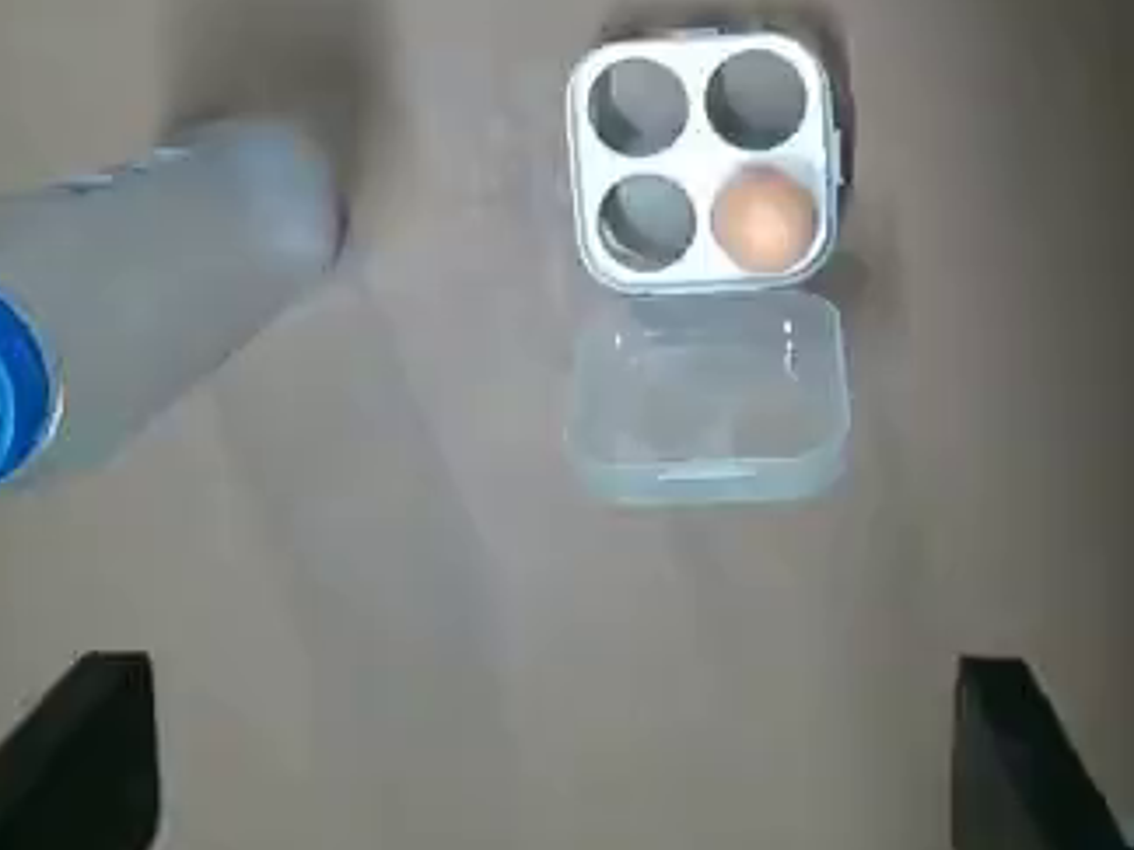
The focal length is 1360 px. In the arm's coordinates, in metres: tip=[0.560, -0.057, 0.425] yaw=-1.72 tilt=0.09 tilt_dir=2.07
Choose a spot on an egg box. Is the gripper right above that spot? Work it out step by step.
Egg box: at (708, 159)
Going straight down, the gripper lands at: (707, 182)
Error right in the image ≈ 0.001 m
Error up in the image ≈ 0.009 m
Image right, in the arm's axes = (cos(yaw), sin(yaw)) = (cos(-1.72), sin(-1.72)) = (-0.149, -0.989)
Image up, in the arm's axes = (-sin(yaw), cos(yaw)) = (0.989, -0.149)
Move = error right × image right + error up × image up = 0.001 × (-0.149, -0.989) + 0.009 × (0.989, -0.149) = (0.009, -0.002) m
Target = tip + move = (0.560, -0.057) + (0.009, -0.002) = (0.569, -0.059) m
Length of the move = √(0.009² + (-0.002)²) = 0.009 m
Lined up (within 0.02 m)? 0.009 < 0.02, so yes
